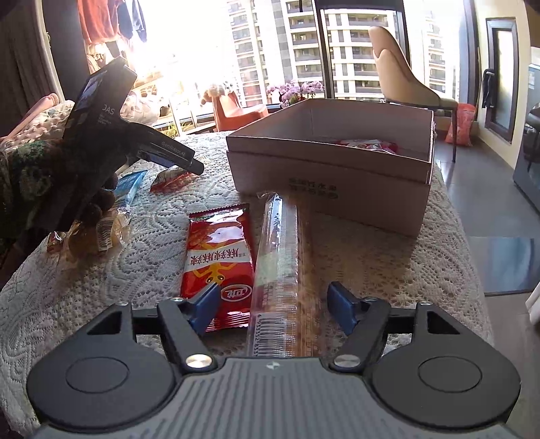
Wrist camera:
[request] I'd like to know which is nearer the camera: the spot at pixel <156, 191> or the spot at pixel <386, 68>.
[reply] The spot at pixel <156, 191>
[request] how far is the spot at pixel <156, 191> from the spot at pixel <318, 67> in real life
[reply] About 2.16 meters
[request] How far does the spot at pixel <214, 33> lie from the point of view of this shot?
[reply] About 1.80 meters
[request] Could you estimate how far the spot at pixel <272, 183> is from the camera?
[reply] About 0.25 meters
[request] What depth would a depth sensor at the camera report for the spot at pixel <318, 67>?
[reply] About 1.89 meters
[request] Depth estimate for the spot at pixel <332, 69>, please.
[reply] About 1.80 meters
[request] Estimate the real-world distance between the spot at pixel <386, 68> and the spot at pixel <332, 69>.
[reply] About 0.71 meters
